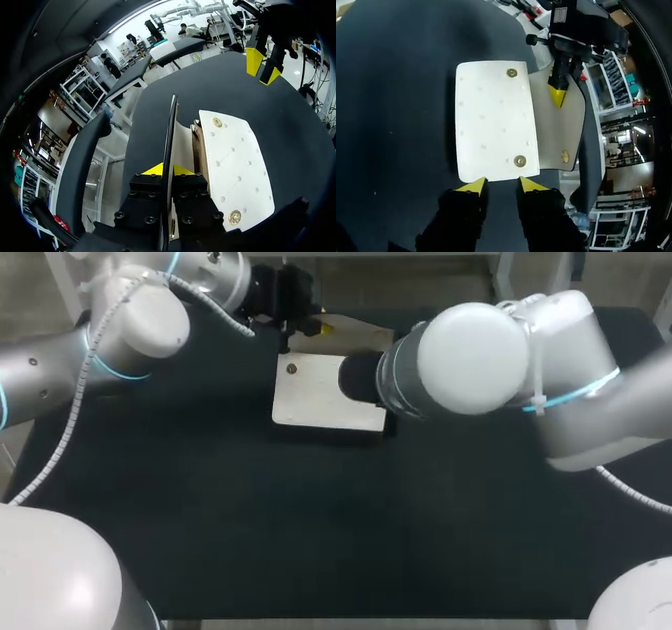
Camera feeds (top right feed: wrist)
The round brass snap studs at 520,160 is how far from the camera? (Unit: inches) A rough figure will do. 8 in
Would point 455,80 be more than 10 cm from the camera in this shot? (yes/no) yes
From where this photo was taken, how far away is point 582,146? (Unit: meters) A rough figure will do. 0.87 m
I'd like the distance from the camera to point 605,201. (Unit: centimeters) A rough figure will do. 196 cm
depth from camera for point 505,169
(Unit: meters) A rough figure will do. 0.19 m
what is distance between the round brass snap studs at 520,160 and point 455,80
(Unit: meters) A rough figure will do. 0.20 m
